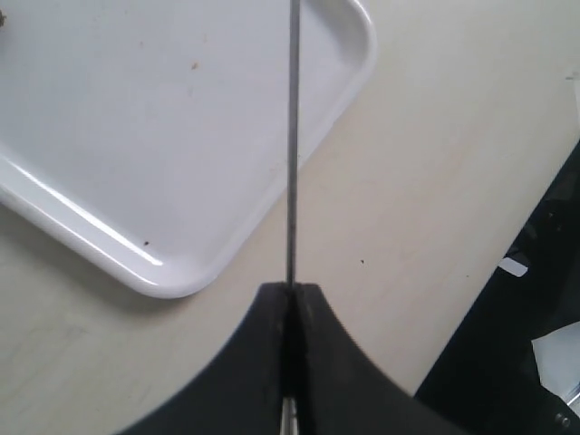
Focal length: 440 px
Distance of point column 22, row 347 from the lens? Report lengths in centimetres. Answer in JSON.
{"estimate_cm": 20.6}
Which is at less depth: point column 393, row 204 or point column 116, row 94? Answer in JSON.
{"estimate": "point column 116, row 94"}
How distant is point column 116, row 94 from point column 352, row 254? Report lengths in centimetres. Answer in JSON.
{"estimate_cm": 15.7}
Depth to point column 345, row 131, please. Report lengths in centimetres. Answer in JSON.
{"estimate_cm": 26.4}
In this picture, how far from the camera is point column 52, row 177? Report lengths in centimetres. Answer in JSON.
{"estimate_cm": 20.6}
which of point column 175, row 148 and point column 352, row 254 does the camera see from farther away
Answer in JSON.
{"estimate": "point column 352, row 254"}
